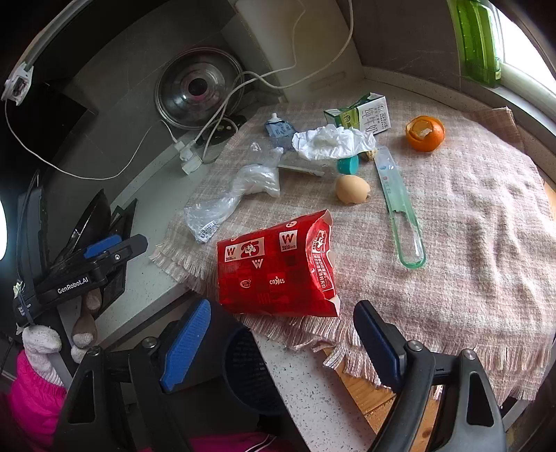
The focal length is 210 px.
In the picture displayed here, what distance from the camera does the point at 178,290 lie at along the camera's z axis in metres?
0.33

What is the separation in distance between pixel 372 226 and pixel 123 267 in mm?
523

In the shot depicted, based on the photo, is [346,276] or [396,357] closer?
[396,357]

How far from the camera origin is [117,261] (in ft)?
0.46

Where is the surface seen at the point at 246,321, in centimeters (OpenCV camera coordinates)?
(-4.0, 9.5, 23.9)

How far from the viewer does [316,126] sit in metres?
0.39

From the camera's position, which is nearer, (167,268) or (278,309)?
(278,309)

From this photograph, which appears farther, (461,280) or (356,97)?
(356,97)

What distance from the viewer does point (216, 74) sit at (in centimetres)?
50.1

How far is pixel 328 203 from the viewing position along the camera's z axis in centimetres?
27.5

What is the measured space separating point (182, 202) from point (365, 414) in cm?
50.1

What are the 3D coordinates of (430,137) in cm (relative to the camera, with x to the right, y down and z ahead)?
(21.5, -14.8, 22.4)

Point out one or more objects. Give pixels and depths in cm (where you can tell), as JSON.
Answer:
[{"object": "twisted clear plastic bag", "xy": [229, 198]}, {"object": "red carton", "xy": [278, 268], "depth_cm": 18.8}, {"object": "pink checked cloth", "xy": [469, 216]}, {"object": "orange peel", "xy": [425, 133], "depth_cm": 23.6}, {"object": "eggshell", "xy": [352, 188], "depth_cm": 24.6}, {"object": "dark blue basket", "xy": [250, 372], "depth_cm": 54.0}]

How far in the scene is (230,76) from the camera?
1.726 feet

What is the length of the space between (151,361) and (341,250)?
19.9 centimetres

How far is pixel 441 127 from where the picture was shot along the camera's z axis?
22.0 centimetres

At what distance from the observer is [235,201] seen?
1.048 feet

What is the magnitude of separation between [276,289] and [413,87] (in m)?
0.57
